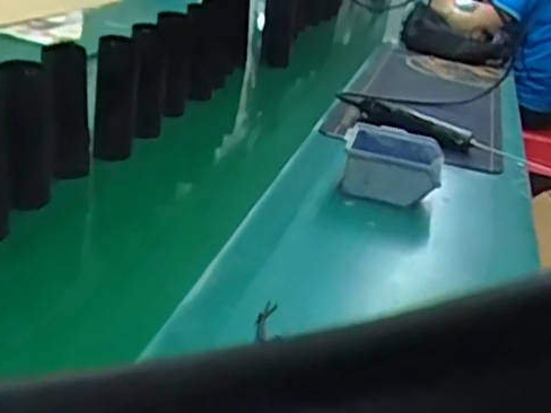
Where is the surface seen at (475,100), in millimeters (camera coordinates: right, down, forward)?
(426, -225, 1540)

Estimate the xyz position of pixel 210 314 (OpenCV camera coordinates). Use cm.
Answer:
(-6.3, 10.5, 69.3)

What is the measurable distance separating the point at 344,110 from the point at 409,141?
1.025 ft

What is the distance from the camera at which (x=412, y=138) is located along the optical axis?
3.588ft

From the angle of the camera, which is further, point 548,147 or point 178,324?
point 548,147

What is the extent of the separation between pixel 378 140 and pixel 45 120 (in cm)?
50.2

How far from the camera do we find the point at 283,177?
957mm

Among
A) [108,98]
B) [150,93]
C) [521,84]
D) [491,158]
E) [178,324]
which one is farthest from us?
[521,84]

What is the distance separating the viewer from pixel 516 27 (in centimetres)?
236.4

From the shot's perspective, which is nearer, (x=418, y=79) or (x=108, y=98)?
(x=108, y=98)

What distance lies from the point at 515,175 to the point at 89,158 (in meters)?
0.694

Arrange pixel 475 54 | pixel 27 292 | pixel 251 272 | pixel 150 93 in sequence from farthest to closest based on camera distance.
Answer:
pixel 475 54 > pixel 150 93 > pixel 27 292 > pixel 251 272

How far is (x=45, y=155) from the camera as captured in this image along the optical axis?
0.898 meters

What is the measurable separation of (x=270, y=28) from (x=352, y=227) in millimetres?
874

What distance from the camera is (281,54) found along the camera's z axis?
5.438 feet

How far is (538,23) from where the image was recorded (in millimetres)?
2369

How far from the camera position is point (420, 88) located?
5.470ft

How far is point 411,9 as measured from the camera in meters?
2.059

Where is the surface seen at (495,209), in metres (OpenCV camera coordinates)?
(0.319, 0.004, 1.052)

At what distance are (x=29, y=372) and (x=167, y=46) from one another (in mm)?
561

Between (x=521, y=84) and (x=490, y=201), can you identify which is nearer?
(x=490, y=201)

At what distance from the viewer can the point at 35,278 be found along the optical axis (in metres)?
0.908

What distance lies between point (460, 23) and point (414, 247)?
4.842 feet
